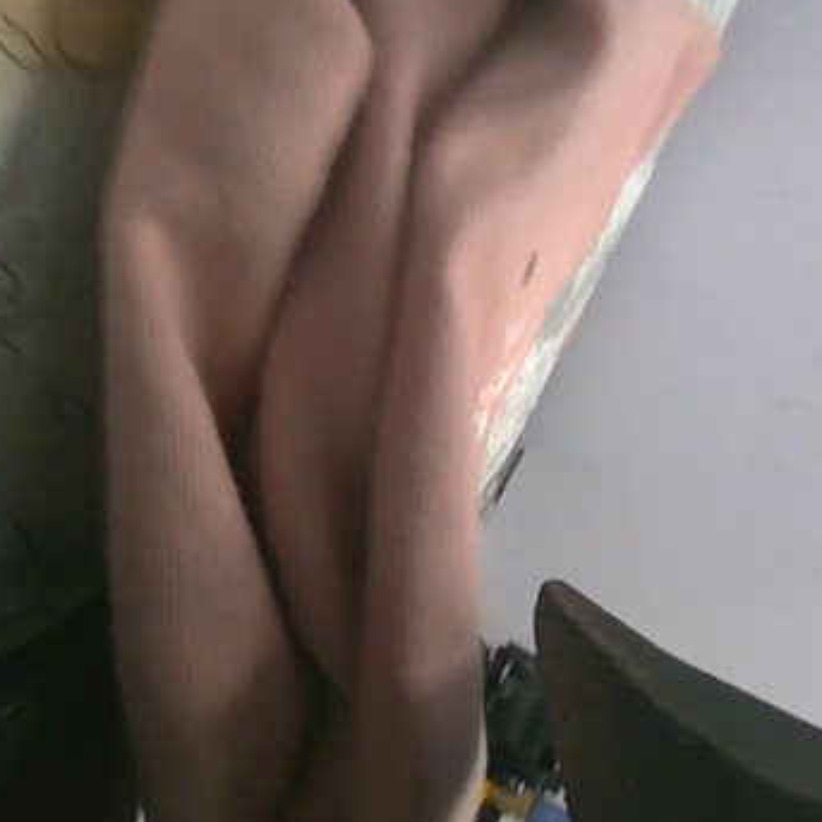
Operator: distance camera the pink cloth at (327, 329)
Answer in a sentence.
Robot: The distance between the lens and the pink cloth is 0.09 metres.
